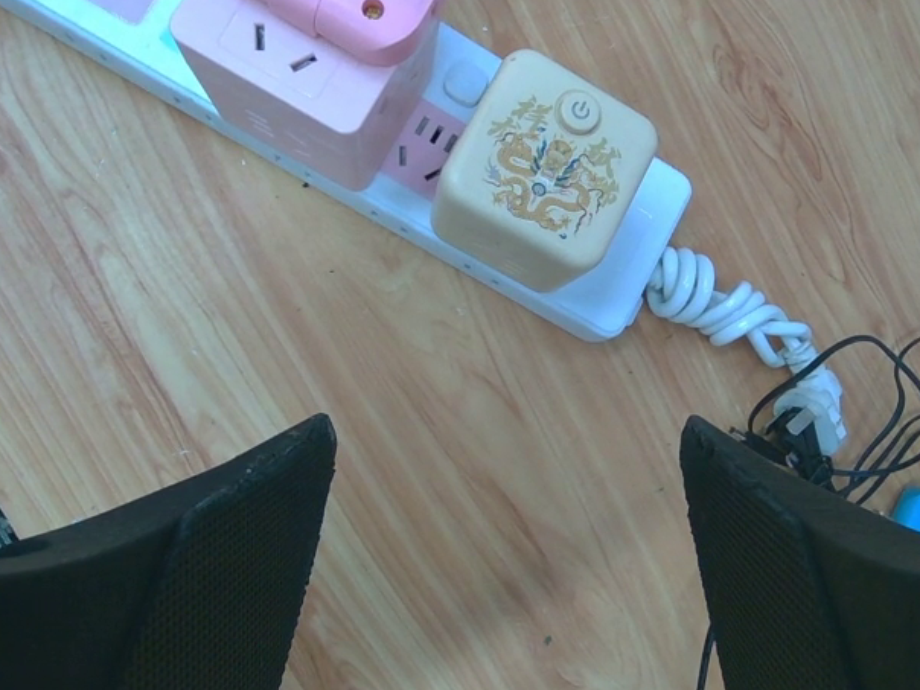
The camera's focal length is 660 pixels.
Looking from the camera, where would a wedge on the pink adapter at [325, 104] stop it from drifting sideways into the white power strip at [593, 306], right or left?
A) right B) left
A) right
Viewing this image upside down (turned, not mirrored), which side of the pink adapter at [325, 104] is the white power strip at [593, 306] on, right or left?
A) right B) left
B) left
